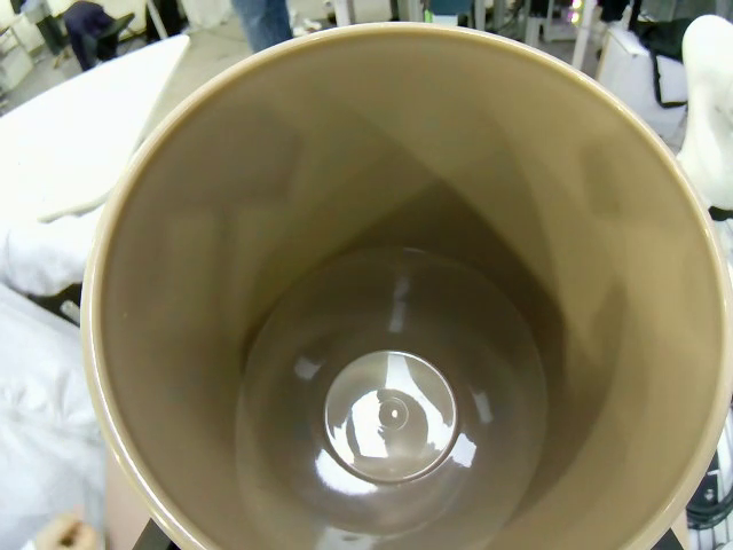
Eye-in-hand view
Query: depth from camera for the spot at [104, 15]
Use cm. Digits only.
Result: 253.8
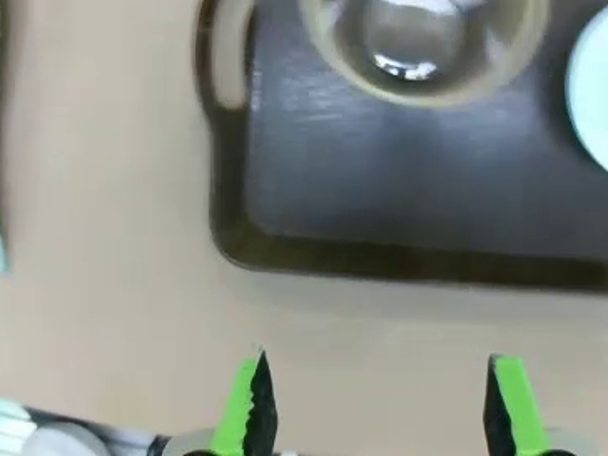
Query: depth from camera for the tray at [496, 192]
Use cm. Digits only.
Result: 38.0
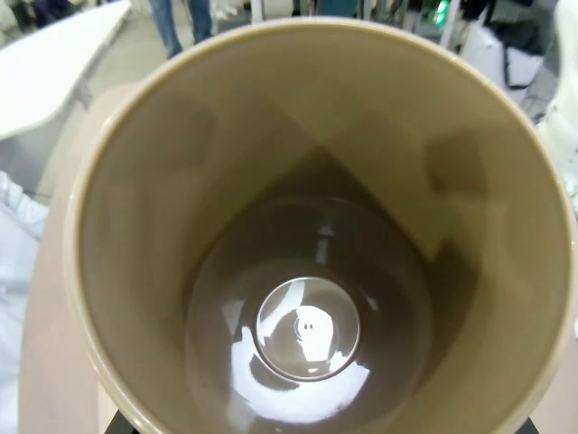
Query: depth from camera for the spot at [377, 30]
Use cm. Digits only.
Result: 6.7
